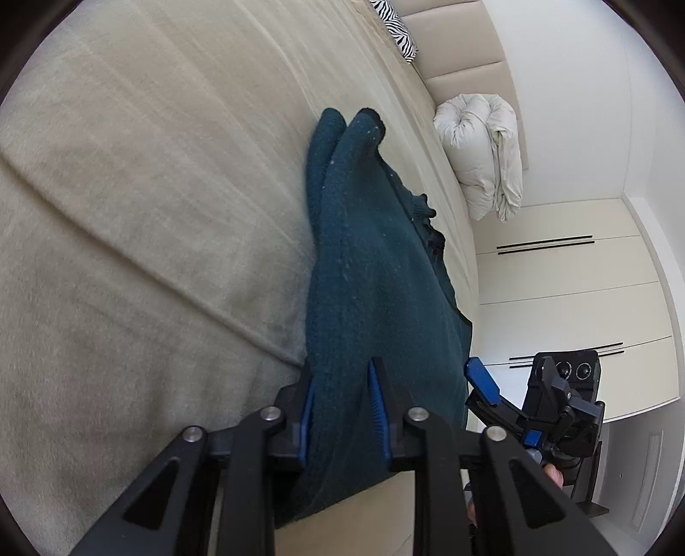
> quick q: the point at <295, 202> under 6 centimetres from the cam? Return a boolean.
false
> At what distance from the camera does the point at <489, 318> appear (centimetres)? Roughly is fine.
178 centimetres
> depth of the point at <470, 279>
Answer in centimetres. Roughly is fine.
79 centimetres
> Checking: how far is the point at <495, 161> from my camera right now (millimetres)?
997 millimetres
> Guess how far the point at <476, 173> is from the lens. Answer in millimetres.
1062 millimetres
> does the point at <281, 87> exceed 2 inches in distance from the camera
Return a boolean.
true
